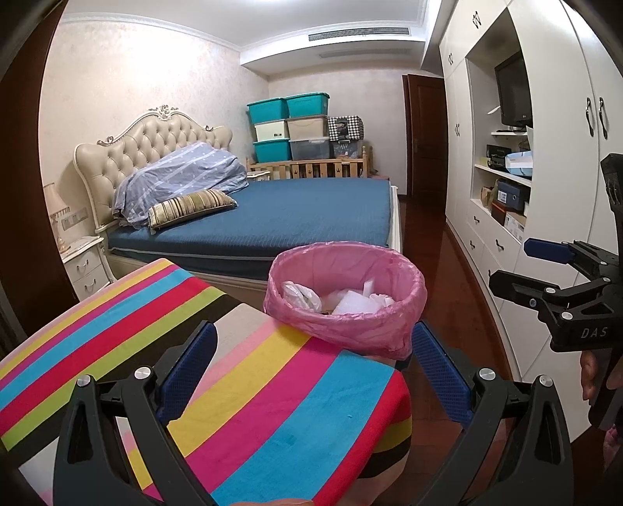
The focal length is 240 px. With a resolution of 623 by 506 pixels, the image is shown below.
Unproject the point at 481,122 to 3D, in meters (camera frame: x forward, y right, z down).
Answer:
(1.374, 1.367, -1.091)

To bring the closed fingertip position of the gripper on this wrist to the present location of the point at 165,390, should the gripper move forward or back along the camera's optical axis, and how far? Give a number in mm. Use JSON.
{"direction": "back", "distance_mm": 69}

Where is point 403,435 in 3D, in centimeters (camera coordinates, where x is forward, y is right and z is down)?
(21.6, 10.9, 21.6)

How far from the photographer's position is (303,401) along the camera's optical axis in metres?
0.199

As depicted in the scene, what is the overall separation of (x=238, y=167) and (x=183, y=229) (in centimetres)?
118.0

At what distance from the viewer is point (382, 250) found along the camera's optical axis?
0.432 metres

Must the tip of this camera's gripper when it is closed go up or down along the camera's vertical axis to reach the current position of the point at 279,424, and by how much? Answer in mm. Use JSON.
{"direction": "down", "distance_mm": 115}

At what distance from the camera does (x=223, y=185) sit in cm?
189.2

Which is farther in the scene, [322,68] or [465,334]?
[322,68]

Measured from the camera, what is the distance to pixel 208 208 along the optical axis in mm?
1302

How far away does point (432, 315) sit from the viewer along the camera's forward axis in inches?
50.49

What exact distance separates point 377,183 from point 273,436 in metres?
1.976

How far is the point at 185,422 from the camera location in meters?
0.167

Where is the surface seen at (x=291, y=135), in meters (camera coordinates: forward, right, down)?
(3.109, -0.322, -1.720)

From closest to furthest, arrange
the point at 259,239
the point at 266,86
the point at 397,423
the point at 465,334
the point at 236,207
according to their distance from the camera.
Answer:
1. the point at 397,423
2. the point at 259,239
3. the point at 465,334
4. the point at 236,207
5. the point at 266,86

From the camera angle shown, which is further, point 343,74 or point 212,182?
point 343,74

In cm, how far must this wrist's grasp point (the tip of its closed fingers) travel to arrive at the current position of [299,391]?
12.7

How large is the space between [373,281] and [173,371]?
0.416 metres

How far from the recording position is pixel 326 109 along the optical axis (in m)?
2.973

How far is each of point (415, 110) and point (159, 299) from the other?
3894mm

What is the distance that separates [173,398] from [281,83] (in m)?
4.724

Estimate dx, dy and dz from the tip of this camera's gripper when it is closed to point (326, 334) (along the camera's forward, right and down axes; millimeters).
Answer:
(146, 16, 58)

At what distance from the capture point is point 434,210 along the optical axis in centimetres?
318.7

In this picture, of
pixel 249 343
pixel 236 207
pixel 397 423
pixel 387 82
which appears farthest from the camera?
pixel 387 82

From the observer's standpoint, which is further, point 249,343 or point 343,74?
point 343,74

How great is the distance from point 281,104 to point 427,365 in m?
3.613

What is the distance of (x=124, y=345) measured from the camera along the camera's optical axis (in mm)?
254
